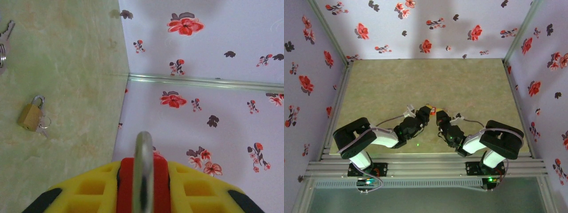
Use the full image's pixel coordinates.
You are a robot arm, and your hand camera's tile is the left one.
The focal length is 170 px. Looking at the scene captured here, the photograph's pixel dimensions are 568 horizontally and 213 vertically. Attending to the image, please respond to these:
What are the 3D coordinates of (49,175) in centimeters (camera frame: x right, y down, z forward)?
(-13.7, 10.2, 25.5)

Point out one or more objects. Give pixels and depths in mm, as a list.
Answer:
- red padlock [127,188]: 66 mm

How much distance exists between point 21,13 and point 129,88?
65.3 cm

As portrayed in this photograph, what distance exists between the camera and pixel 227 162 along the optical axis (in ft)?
2.189

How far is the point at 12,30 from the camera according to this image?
0.172 m

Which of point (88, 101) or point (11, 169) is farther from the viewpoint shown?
point (88, 101)

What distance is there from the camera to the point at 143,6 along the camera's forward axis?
537mm

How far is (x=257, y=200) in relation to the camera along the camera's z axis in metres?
0.607

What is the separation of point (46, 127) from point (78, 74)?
0.392 feet

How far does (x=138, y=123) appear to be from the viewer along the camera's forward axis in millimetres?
751

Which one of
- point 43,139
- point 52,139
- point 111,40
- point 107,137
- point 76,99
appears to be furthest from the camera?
point 107,137

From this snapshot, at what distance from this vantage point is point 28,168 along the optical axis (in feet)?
0.690

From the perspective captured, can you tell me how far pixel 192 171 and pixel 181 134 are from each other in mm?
670

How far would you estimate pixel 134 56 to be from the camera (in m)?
0.737

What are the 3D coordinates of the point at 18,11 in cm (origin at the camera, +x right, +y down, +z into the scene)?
(-12.6, -9.7, 17.7)

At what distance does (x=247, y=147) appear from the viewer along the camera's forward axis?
689 millimetres

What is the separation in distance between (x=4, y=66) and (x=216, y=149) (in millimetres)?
708

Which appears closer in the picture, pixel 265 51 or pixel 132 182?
pixel 132 182
